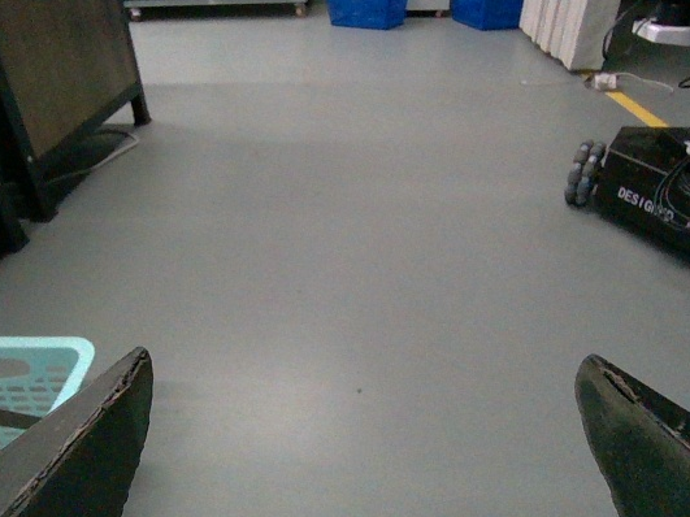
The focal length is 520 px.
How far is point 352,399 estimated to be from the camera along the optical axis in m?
0.77

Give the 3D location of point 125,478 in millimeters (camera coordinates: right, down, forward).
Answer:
(-37, 37, 86)

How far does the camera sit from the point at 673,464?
0.08 m

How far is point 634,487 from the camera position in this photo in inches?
3.36

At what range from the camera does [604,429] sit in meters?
0.09

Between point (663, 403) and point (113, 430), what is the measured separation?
3.44 inches

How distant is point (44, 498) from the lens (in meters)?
0.07

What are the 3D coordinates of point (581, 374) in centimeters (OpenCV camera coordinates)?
(4.5, 2.2, 10.1)

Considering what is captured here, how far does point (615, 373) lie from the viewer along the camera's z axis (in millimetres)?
92

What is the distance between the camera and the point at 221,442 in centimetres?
70.4

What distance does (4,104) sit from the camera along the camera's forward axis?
106.7 cm

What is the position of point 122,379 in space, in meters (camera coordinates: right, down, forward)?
(-0.037, 0.020, 0.084)

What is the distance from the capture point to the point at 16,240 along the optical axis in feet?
3.63
